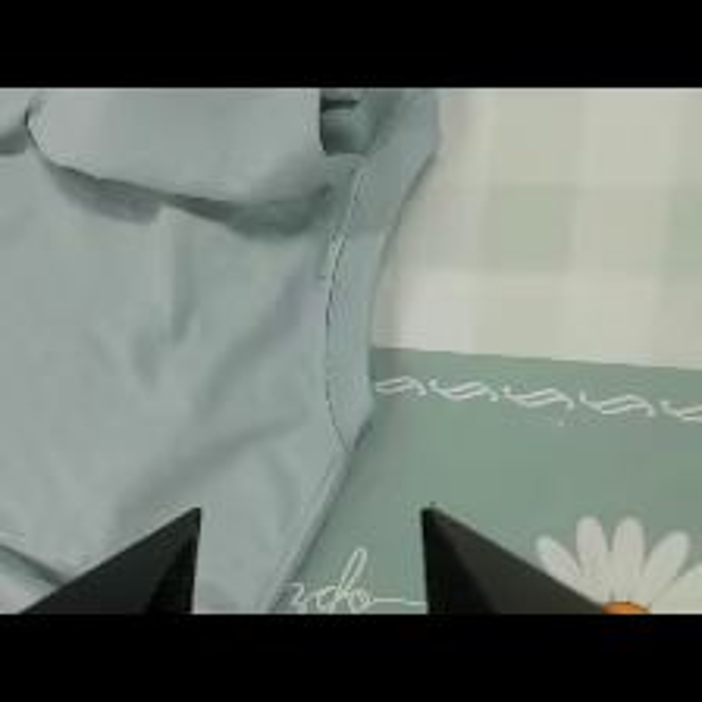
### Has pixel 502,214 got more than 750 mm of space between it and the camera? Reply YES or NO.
NO.

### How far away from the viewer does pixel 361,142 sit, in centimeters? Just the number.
35.0

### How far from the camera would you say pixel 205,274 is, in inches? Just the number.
15.2

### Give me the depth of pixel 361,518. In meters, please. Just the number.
0.378

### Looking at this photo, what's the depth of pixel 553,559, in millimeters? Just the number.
350

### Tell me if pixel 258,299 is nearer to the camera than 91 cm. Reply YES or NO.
YES.

